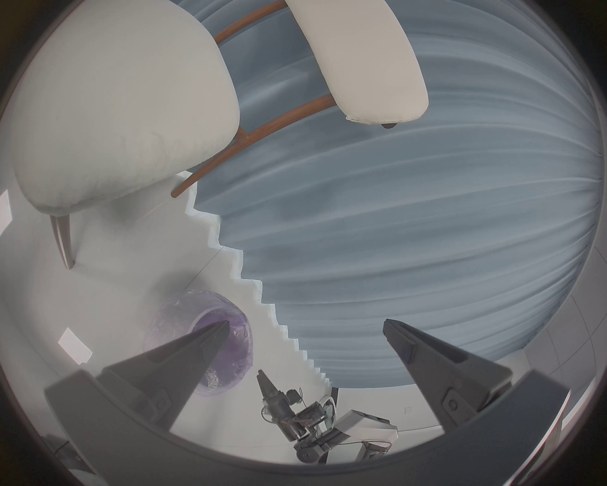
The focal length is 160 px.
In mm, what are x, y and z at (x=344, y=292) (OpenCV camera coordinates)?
(184, 219, 695)

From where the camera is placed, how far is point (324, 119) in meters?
0.381

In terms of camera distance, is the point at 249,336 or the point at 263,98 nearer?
the point at 263,98

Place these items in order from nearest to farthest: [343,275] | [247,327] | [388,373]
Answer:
1. [247,327]
2. [343,275]
3. [388,373]

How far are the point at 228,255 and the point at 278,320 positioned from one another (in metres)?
0.511

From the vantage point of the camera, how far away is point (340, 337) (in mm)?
927

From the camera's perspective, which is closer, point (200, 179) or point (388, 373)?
point (200, 179)

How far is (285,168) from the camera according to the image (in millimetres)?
429

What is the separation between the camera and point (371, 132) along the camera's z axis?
1.097 feet

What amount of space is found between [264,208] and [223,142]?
367 mm

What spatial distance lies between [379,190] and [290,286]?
59.1cm

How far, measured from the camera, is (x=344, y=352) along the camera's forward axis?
3.408 feet

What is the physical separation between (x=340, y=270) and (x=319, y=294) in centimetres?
21.9

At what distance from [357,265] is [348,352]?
2.873 ft

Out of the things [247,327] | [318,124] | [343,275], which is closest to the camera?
[318,124]

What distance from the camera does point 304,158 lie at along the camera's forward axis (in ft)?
1.327

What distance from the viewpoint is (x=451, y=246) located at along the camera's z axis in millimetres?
451

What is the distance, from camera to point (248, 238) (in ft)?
1.969

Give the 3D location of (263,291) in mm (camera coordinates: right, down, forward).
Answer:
(-219, 264, 863)

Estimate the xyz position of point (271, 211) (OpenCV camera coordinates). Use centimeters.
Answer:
(-11.5, -11.4, 57.0)

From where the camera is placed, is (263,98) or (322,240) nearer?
(263,98)

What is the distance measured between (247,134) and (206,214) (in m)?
0.441

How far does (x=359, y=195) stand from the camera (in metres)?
0.457
